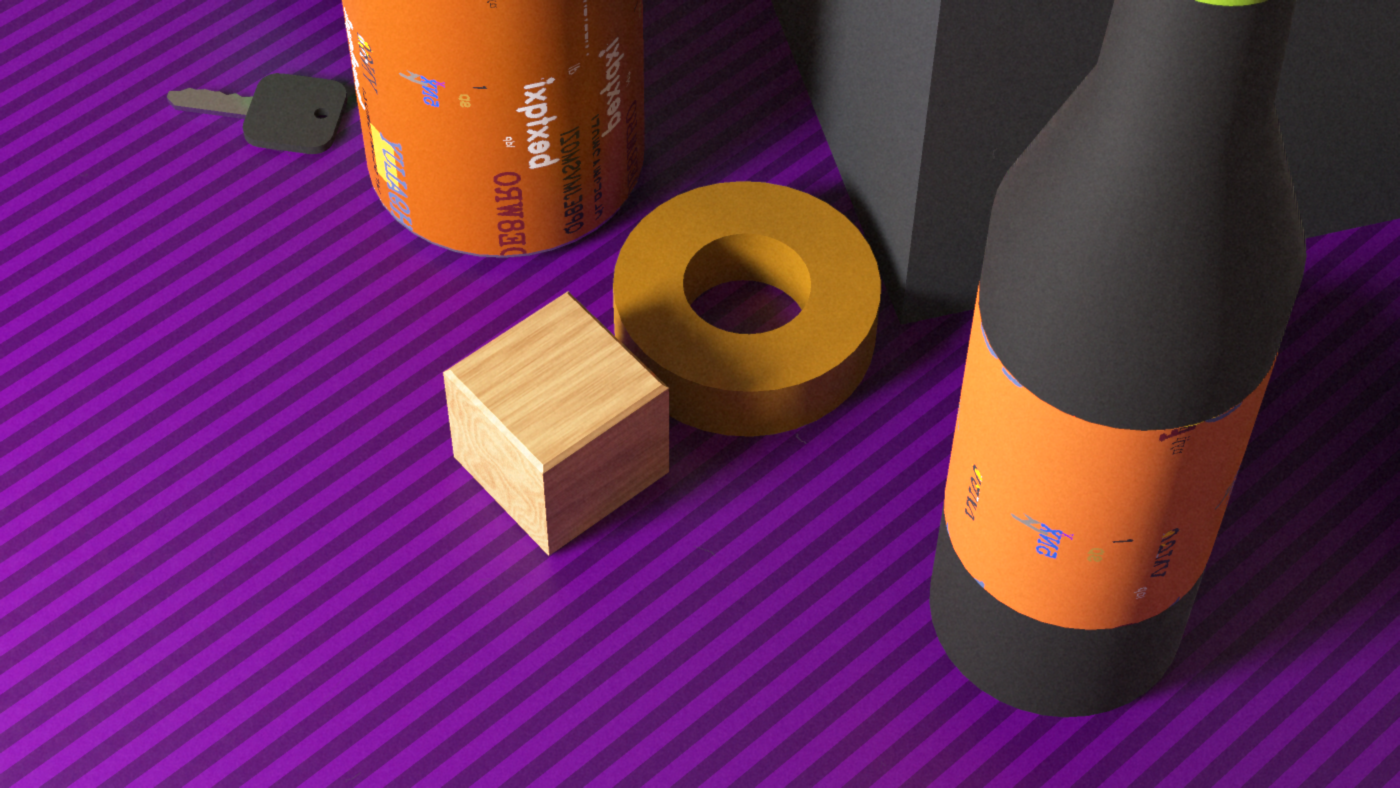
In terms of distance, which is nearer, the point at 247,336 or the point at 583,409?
the point at 583,409

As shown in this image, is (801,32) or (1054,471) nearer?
(1054,471)

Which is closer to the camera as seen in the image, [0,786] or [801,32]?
[0,786]

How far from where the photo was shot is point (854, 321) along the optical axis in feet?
1.982

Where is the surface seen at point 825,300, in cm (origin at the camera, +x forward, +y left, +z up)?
(60.8, -3.1, 2.3)

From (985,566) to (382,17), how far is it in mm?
191

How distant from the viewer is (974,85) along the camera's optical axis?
559 millimetres

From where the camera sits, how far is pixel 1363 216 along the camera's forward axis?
2.115 ft

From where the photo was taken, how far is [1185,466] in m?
0.482

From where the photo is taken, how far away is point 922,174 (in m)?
0.580

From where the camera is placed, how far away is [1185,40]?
406 millimetres

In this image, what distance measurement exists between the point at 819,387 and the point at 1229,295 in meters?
0.169

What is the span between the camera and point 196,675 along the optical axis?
56.6cm

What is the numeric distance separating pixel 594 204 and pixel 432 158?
0.154 feet

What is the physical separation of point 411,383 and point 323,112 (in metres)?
0.095

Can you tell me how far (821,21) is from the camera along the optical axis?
0.642 meters

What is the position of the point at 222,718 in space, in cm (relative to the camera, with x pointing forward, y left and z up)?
(56.0, 10.9, -7.4)
